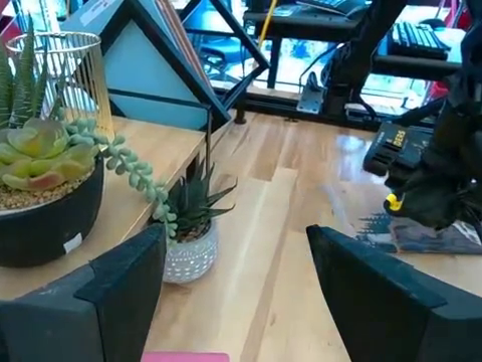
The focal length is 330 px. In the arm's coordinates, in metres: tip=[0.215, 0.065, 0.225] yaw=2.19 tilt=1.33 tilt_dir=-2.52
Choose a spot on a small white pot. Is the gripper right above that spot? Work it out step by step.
Small white pot: at (190, 252)
Spot straight below the gripper: below the picture
Error right in the picture ≈ -0.036 m
Error up in the picture ≈ 0.178 m
Picture right, in the arm's axes = (cos(yaw), sin(yaw)) = (cos(2.19), sin(2.19)) = (-0.580, 0.814)
Picture up, in the arm's axes = (-sin(yaw), cos(yaw)) = (-0.814, -0.580)
Move = error right × picture right + error up × picture up = -0.036 × (-0.580, 0.814) + 0.178 × (-0.814, -0.580) = (-0.124, -0.133) m
Target = tip + move = (0.215, 0.065) + (-0.124, -0.133) = (0.091, -0.068) m
Distance to move = √((-0.124)² + (-0.133)²) = 0.182 m
Lined up (within 0.02 m)? 0.182 ≥ 0.02, so no
